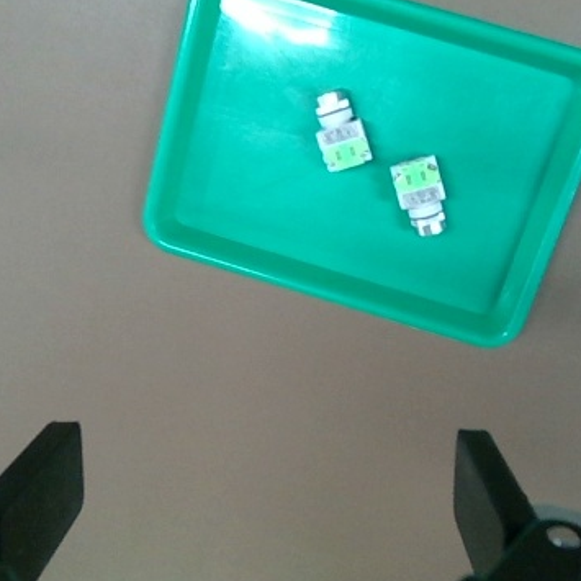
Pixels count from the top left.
**Question:** In this wrist-cam shot, is the green tray at (x=509, y=105) right of the fingers? Yes or no?
**Answer:** yes

**Question:** How far forward until the jaws are level with the green tray at (x=509, y=105) in metres?
**Answer:** about 0.368 meters

**Question:** Say whether I should move up or down, in my camera's view, to point at the green tray at (x=509, y=105).
**Answer:** up

